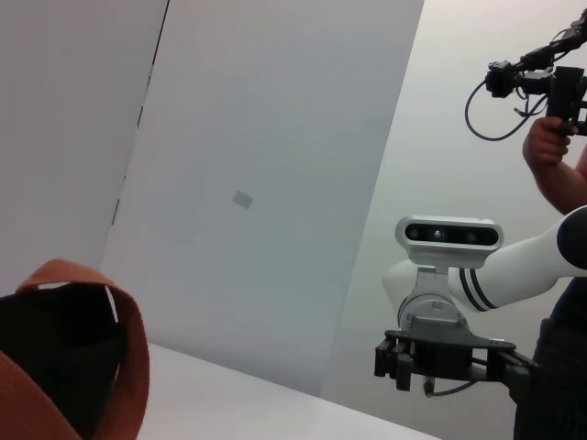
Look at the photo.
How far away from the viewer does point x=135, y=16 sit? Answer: 0.844 m
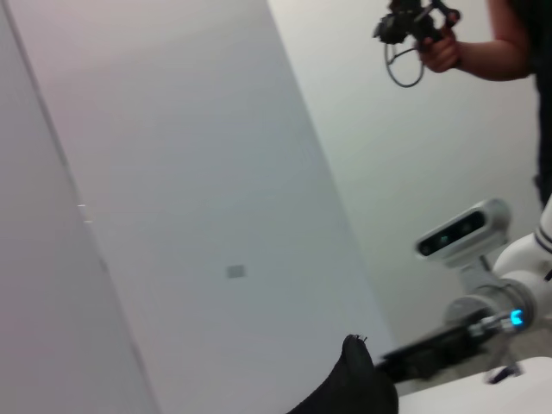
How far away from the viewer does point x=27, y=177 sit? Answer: 0.767 m
